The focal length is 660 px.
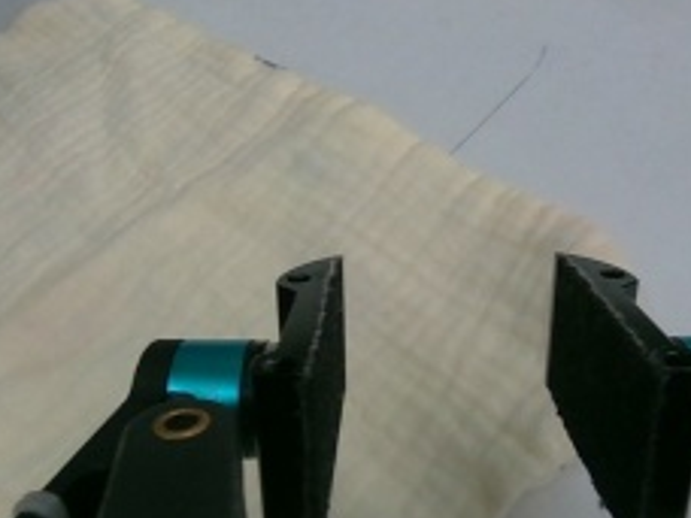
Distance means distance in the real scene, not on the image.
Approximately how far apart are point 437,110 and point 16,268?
0.482 ft

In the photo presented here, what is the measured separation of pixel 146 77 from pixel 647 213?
19.2 cm

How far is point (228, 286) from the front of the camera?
195 millimetres

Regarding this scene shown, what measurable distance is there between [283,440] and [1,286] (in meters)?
0.174

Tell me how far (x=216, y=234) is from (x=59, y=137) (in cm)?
9.0

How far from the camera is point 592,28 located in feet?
0.742

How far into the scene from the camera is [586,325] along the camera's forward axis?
9.0 centimetres

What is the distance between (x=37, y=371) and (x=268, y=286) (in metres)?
0.071

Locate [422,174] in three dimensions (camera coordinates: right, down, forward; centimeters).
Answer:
(2.4, -2.6, 20.4)

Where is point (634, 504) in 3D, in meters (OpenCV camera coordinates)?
(0.033, 0.028, 0.073)

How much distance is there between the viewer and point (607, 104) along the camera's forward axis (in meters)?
0.205

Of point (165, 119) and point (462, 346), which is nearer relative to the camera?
point (462, 346)

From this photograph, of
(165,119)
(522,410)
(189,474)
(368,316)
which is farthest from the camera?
(165,119)

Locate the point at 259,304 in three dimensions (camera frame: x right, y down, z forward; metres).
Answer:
(-0.024, 0.013, 0.189)

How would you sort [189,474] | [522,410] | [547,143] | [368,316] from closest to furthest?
[189,474], [522,410], [368,316], [547,143]

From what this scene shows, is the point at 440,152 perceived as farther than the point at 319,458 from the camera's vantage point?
Yes

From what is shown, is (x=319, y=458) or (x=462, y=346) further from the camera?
(x=462, y=346)

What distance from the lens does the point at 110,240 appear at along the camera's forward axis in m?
0.217

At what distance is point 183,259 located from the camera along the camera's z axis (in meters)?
0.206

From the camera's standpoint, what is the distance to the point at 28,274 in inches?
8.52

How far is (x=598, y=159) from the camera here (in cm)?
19.3

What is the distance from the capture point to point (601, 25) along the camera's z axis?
0.226 metres
